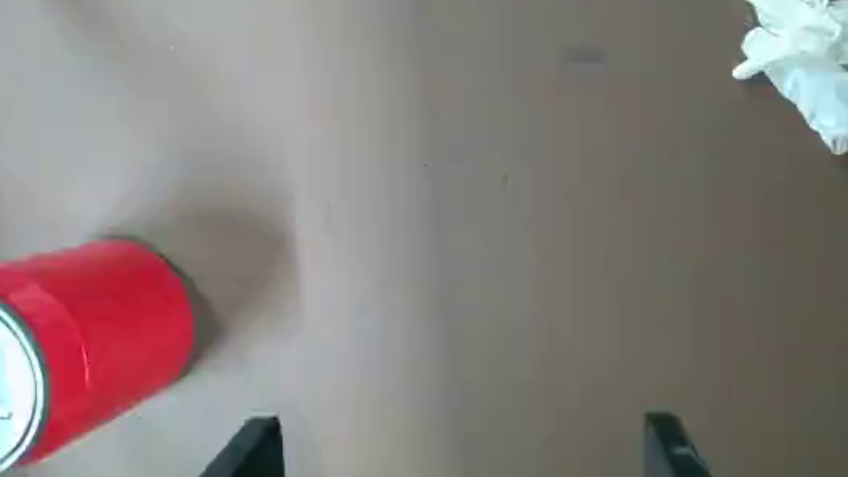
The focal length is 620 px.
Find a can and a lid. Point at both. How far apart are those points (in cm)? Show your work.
Can: at (92, 320), depth: about 54.8 cm
Lid: at (13, 362), depth: about 48.7 cm
Gap in the image plane: about 3.0 cm
Depth gap = 54.8 - 48.7 = 6.1 cm
Straight-line distance = sqrt(gap in the image plane^2 + depth gap^2) = sqrt(3.0^2 + 6.1^2) = 6.8 cm
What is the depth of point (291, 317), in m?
0.69
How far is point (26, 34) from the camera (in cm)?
68.9
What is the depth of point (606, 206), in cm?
64.8
